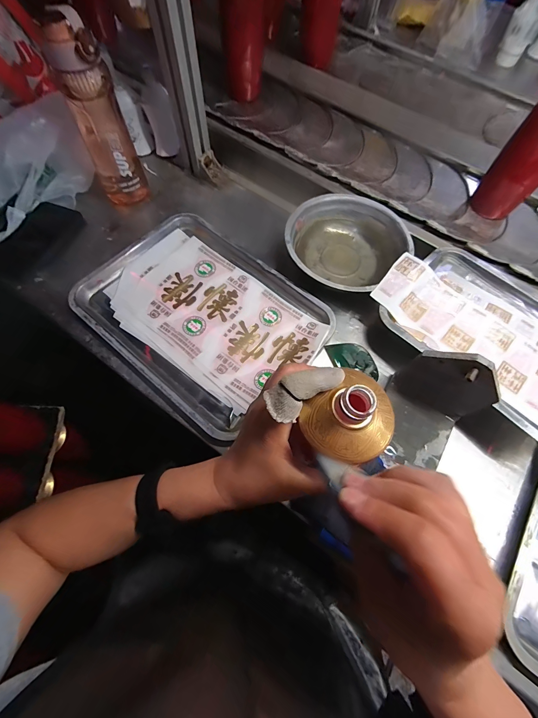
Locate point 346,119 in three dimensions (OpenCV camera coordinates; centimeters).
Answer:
(17.2, -53.4, 66.2)

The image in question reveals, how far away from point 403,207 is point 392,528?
0.565 metres

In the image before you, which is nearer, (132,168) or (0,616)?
(0,616)

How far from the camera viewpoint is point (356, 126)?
0.651 metres

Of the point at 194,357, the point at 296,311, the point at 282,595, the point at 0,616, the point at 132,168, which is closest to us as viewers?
the point at 0,616

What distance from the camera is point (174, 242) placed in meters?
0.516

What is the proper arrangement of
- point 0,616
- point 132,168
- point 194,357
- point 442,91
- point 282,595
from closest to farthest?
point 0,616 → point 282,595 → point 194,357 → point 132,168 → point 442,91

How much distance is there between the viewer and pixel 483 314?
44.3 cm

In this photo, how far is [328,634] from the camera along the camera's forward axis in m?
0.300

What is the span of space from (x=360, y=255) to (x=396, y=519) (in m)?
0.476

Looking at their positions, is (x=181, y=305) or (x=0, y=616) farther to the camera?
(x=181, y=305)

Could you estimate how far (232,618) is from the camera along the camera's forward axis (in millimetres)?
275

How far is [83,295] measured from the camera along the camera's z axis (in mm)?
454

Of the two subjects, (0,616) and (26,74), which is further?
(26,74)

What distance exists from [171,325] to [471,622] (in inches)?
17.05

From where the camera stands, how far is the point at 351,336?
475 mm

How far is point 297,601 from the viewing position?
1.077 feet

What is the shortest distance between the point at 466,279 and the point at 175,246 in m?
0.484

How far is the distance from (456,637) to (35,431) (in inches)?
23.98

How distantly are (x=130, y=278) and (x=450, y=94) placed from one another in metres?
0.848

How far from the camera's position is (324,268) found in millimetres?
518

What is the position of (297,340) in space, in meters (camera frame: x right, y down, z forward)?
(0.042, -0.027, 0.446)

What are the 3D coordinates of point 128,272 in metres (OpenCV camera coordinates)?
(-0.230, -0.142, 0.485)
